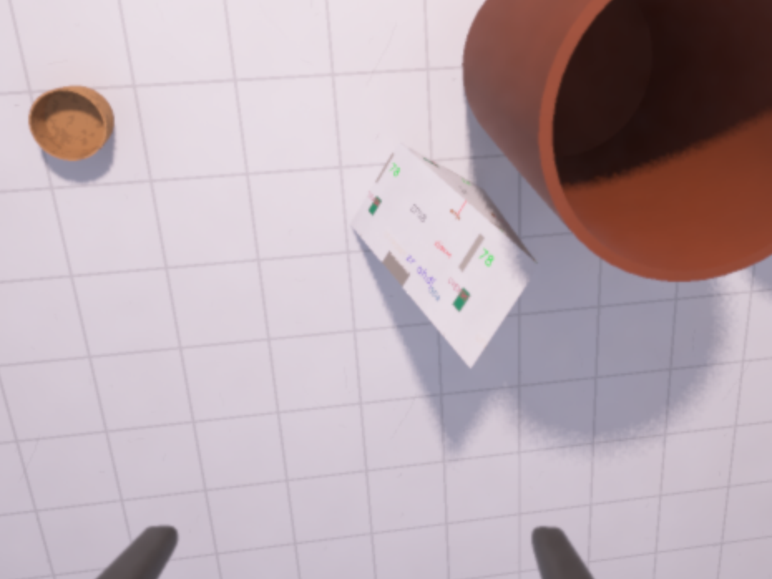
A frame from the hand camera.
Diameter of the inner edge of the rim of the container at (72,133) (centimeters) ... 3.2
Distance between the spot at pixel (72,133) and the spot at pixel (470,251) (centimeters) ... 20.1
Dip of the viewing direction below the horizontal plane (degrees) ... 65
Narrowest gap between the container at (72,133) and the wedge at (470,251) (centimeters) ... 12.5
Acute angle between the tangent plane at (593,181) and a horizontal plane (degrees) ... 89
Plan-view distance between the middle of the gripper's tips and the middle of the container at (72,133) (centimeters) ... 12.7
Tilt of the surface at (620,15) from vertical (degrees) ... 90
